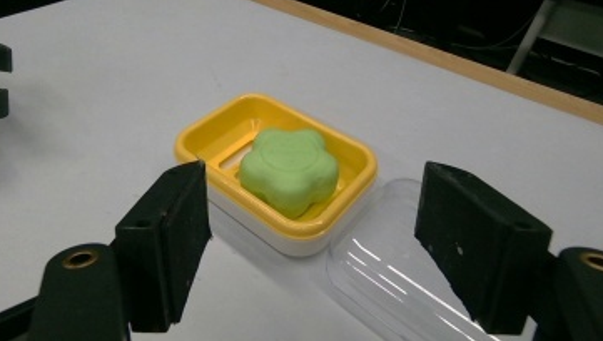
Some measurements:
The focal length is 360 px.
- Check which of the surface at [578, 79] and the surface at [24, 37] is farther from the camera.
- The surface at [578, 79].
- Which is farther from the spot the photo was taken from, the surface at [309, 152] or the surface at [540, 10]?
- The surface at [540, 10].
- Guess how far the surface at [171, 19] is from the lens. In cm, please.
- 46.8 centimeters.
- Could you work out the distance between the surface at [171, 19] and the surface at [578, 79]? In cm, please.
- 172.7 centimeters.
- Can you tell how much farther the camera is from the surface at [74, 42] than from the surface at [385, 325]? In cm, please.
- 21.3 centimeters.
